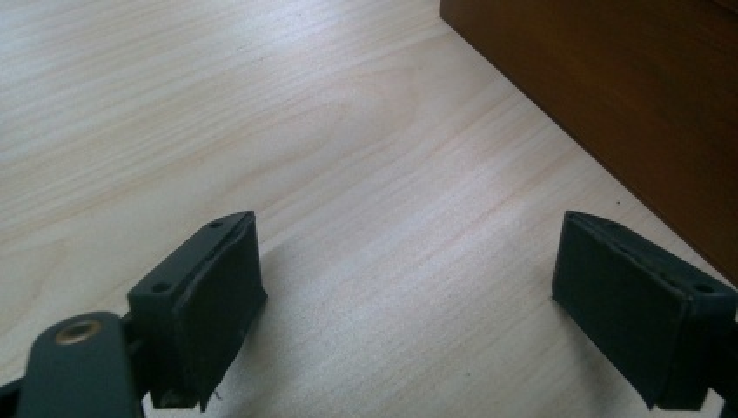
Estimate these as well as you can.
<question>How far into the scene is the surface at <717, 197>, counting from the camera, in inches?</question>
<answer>4.0</answer>
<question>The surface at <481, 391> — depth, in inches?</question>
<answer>3.7</answer>
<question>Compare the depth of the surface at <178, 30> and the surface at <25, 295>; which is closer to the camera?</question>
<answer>surface at <25, 295></answer>
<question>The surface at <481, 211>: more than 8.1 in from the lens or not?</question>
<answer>no</answer>
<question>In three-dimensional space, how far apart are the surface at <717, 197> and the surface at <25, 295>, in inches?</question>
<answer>7.6</answer>
